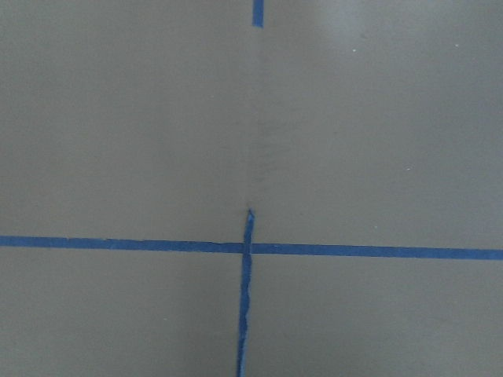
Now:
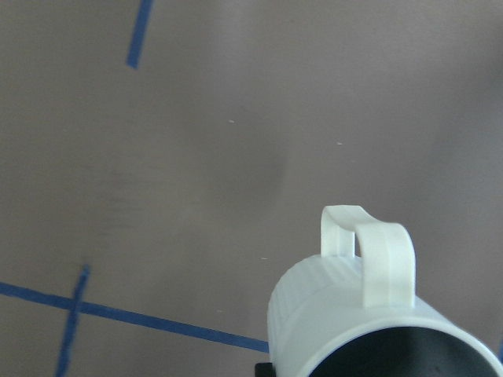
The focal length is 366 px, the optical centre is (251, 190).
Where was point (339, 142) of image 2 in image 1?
[480, 43]
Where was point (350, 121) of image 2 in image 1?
[485, 21]
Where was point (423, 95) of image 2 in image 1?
out of view
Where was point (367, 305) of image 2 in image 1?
out of view
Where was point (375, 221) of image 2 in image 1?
out of view
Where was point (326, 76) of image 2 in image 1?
out of view
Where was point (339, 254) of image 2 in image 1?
out of view
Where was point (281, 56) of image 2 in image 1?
out of view
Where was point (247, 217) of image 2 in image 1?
[414, 135]
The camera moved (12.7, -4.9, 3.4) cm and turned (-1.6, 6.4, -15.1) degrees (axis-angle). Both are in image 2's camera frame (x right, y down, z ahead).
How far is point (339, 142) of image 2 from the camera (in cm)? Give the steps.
Same point in image 1: (480, 43)
Lens distortion: small
Without the rotation = (480, 43) rotated by (1.6, -6.4, 15.1) degrees = (458, 97)
Disparity in x = 458 - 339 = 119 px
Pixels from centre = 458 - 251 = 207 px
Depth = (focal length * move right - pixels from centre * move ahead) / disparity = (366 * 12.7 - 207 * 3.4) / 119 = (4648.2 - 703.8) / 119 = 3944.4 / 119 = 33.1 cm
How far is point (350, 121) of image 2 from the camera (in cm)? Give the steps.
Same point in image 1: (485, 21)
Lens distortion: small
Without the rotation = (485, 21) rotated by (1.6, -6.4, 15.1) degrees = (468, 79)
Disparity in x = 468 - 350 = 118 px
Pixels from centre = 468 - 251 = 217 px
Depth = (focal length * move right - pixels from centre * move ahead) / disparity = (366 * 12.7 - 217 * 3.4) / 118 = (4648.2 - 737.8) / 118 = 3910.4 / 118 = 33.1 cm
